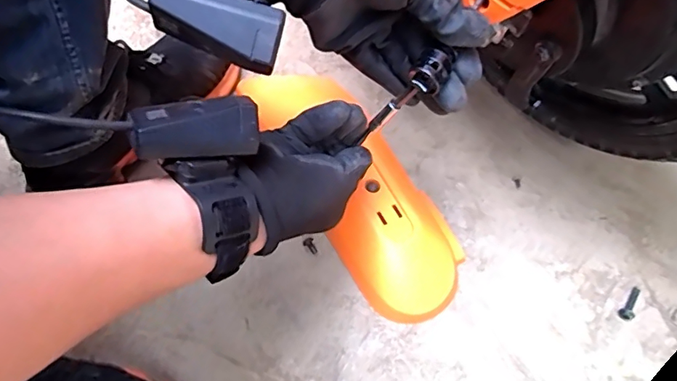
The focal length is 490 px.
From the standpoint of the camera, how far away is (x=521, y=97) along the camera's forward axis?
435 millimetres

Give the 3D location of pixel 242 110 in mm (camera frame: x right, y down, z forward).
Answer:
(-55, -46, 286)

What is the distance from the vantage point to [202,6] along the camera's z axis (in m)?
0.254

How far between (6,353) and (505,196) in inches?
17.23

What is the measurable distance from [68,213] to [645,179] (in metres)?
0.523

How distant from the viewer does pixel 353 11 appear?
29.3 centimetres

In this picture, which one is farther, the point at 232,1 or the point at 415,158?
the point at 415,158

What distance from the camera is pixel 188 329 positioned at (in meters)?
0.456

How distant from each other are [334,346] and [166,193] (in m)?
0.237

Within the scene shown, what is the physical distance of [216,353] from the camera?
1.465 ft

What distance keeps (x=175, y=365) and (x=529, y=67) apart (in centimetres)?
39.6

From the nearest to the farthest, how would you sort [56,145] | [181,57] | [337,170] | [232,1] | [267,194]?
[232,1], [267,194], [337,170], [56,145], [181,57]

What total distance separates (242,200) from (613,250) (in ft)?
1.232

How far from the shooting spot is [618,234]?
0.482 meters

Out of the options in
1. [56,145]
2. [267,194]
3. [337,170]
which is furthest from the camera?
[56,145]

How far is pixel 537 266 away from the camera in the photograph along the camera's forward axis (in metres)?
0.471

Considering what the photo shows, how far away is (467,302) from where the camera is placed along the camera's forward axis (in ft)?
1.501

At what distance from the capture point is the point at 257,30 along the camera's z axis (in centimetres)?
26.0

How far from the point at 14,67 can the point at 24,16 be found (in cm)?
4.6

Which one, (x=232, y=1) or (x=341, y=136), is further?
(x=341, y=136)

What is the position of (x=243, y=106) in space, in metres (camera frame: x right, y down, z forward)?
(-0.055, -0.049, 0.287)

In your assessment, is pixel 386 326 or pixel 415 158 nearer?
pixel 386 326

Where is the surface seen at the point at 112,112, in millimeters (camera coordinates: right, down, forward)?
(-201, -70, 441)
